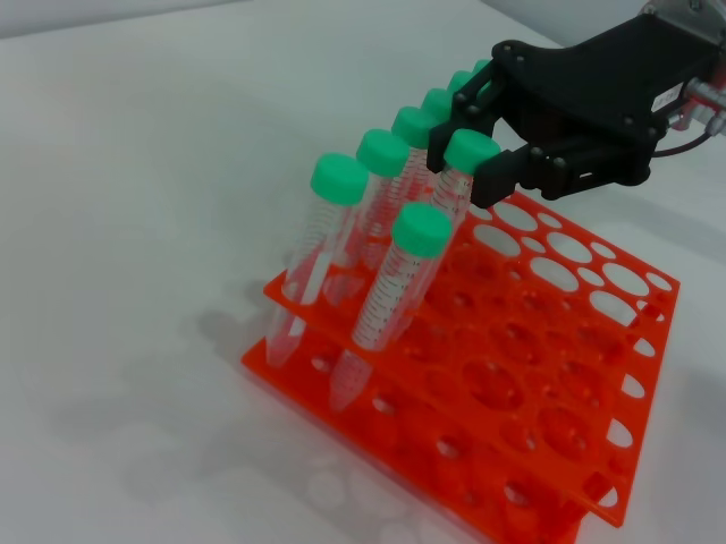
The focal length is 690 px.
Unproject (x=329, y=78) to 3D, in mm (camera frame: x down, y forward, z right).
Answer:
(-173, 608, -22)

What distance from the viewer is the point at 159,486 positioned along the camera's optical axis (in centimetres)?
27.4

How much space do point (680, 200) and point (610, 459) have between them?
447mm

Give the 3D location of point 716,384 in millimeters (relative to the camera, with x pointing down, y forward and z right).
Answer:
(71, 452, 234)

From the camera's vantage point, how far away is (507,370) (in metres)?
0.316

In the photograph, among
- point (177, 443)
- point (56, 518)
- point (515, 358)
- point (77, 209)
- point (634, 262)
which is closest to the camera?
point (56, 518)

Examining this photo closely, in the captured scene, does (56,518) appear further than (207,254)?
No

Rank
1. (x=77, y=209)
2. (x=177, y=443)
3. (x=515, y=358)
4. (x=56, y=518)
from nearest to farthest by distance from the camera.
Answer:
(x=56, y=518), (x=177, y=443), (x=515, y=358), (x=77, y=209)

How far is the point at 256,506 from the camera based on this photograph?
0.282 metres

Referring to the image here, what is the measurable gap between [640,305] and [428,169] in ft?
0.532

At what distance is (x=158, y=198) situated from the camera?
1.334 feet

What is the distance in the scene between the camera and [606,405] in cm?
32.3

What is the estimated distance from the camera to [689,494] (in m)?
0.369

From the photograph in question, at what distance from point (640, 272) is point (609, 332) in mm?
79

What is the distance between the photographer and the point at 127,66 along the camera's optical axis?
0.506 metres

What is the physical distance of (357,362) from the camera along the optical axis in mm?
303

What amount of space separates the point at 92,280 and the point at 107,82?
0.199 metres

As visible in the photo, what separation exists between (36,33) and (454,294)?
36.7cm

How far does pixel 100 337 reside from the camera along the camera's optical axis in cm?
31.9

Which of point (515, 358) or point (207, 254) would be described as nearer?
point (515, 358)

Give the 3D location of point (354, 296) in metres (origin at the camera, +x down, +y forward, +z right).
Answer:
(0.010, 0.319, 0.000)

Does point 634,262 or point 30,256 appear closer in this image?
point 30,256

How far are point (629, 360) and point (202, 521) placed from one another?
0.222 metres
